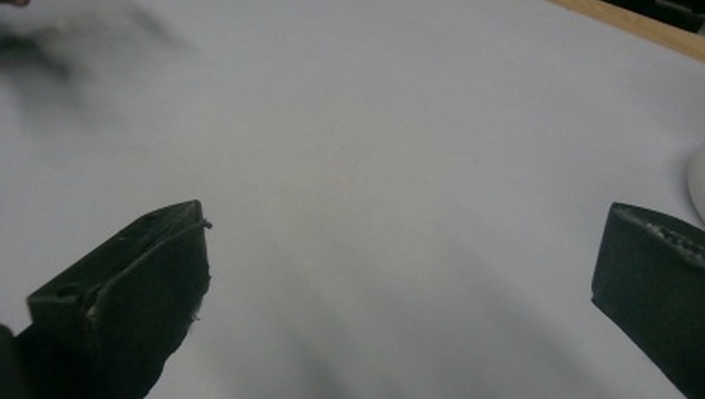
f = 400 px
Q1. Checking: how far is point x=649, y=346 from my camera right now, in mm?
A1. Maybe 73 mm.

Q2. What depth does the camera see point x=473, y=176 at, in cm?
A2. 24.8 cm from the camera.

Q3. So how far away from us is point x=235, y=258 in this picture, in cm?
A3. It's 21.0 cm away.

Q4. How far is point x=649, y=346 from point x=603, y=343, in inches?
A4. Just about 5.1 in.

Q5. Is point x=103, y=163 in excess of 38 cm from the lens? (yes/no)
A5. no

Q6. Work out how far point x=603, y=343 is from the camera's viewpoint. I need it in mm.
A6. It's about 181 mm away.

